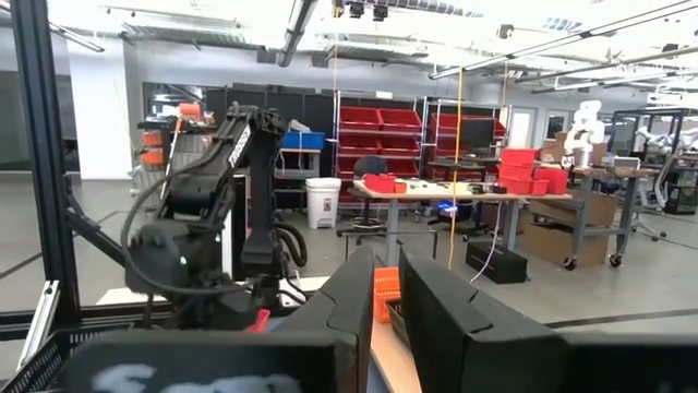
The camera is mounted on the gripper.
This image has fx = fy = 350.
Operator: i need the depth for the spot at 74,153
Give it in cm. Roughly is fine. Don't use digits.
Robot: four hundred sixty-four centimetres
Operator: Distance of the spot at 263,161 from the lens? Give it in cm. Roughly is fine. Don't use digits.
Robot: sixty-seven centimetres
Operator: depth of the spot at 347,190
Give it in cm. Roughly is fine. Don't use digits.
Robot: three hundred fifty centimetres
Operator: What's the z-distance of the spot at 269,223 from the camera? Give it in cm. Roughly is fine. Don't use digits.
Robot: seventy centimetres
Operator: Using depth, how far is the spot at 464,233 from the spot at 263,161? Give it in cm. Roughly is fine. Don't use digits.
Robot: three hundred twenty-eight centimetres
Operator: Distance of the spot at 100,316 from the lens? Give it in cm. Roughly is fine. Don't use digits.
Robot: sixty-five centimetres
